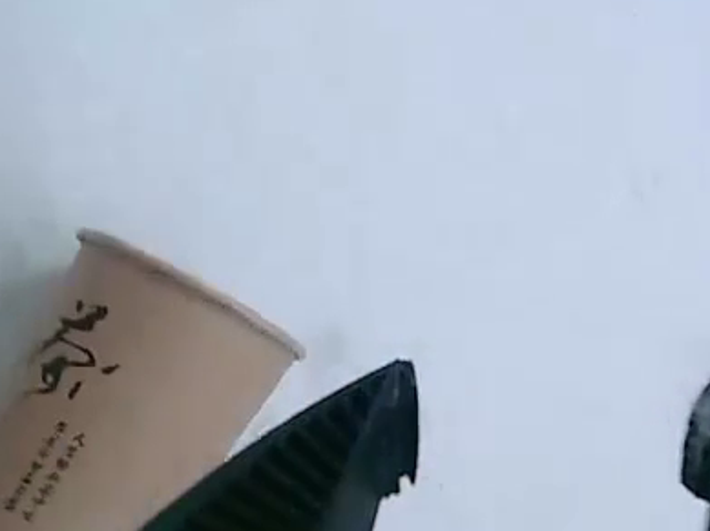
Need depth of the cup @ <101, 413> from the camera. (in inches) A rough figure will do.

Maybe 8 in.

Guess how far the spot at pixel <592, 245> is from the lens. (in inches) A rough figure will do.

15 in or so.

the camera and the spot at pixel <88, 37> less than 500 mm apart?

yep

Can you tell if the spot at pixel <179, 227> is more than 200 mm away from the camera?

yep

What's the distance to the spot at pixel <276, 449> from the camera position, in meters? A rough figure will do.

0.11 m.

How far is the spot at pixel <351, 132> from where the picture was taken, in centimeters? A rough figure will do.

33 cm, roughly.

